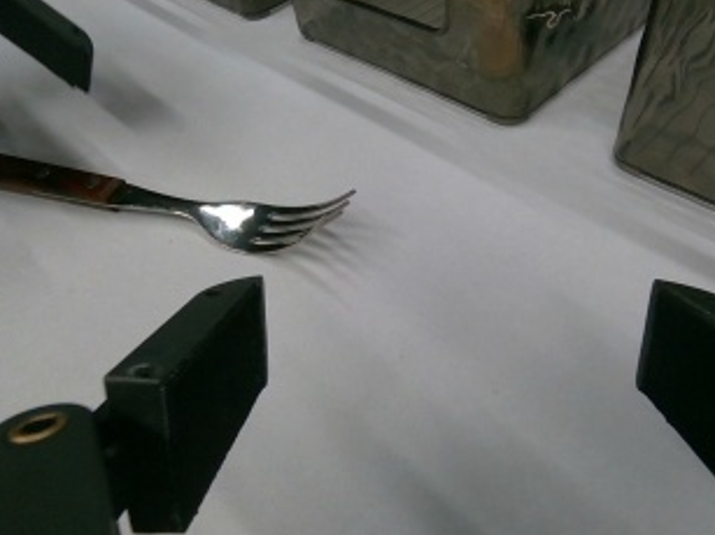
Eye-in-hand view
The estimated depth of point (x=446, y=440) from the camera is 13.2 cm.
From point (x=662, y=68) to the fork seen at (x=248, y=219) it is 15.2 cm.
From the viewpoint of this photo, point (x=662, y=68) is 15.1 cm away.
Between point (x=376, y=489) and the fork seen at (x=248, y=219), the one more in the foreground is point (x=376, y=489).
